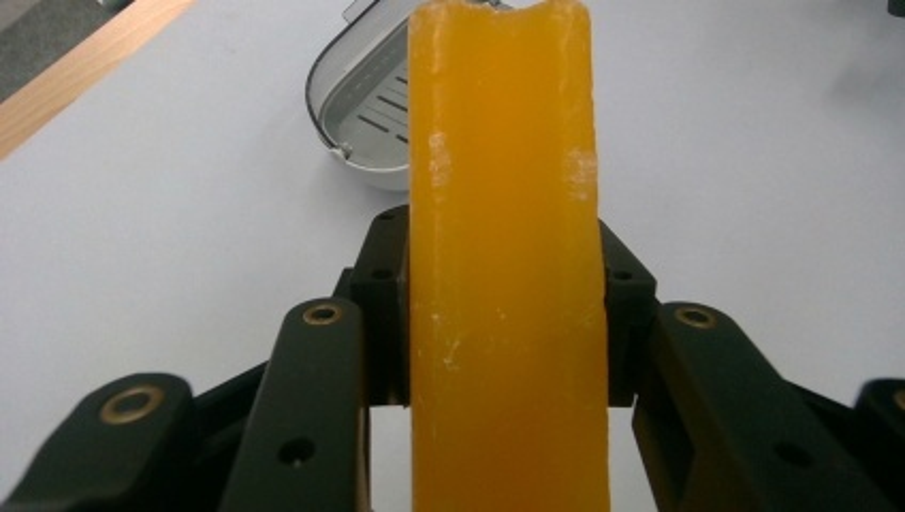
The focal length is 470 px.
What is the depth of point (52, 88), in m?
0.34
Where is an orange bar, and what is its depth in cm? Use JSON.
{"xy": [506, 259], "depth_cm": 7.7}
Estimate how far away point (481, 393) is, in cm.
7.5
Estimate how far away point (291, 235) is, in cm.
27.0
